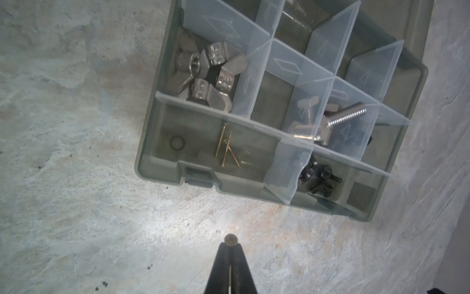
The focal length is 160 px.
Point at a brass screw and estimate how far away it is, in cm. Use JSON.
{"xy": [222, 164], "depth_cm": 19.4}
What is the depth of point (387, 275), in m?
0.363
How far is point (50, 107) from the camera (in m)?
0.142
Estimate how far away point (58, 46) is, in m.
0.137
